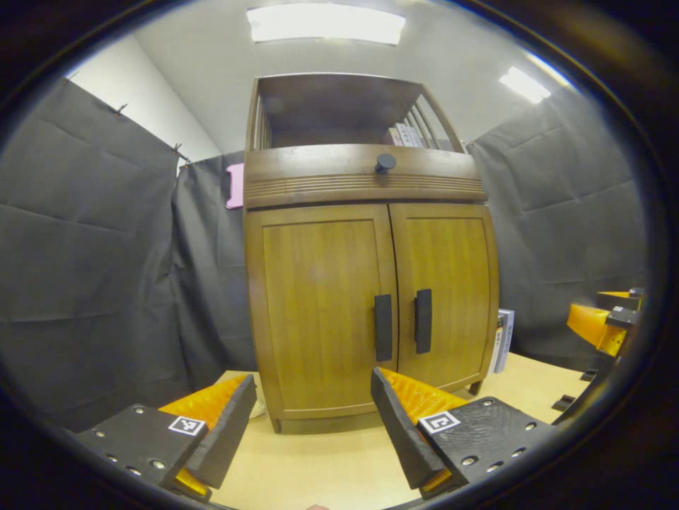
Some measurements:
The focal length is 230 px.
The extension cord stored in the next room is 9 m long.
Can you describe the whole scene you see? A brown cabinet with two closed doors, a drawer and an open top shelf stands in front of my gripper on a light surface. Dark curtains hang around it, with a pink item to the left and what look like books on the top shelf and beside the cabinet on the right. Bright ceiling lights shine overhead.
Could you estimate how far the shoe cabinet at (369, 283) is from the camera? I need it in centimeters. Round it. 35 cm
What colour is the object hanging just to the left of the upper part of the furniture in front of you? Pink
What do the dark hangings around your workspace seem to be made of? Fabric
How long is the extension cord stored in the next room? The extension cord in the next room is 9 m long.
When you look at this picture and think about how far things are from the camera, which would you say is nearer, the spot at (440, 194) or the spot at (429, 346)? the spot at (429, 346)
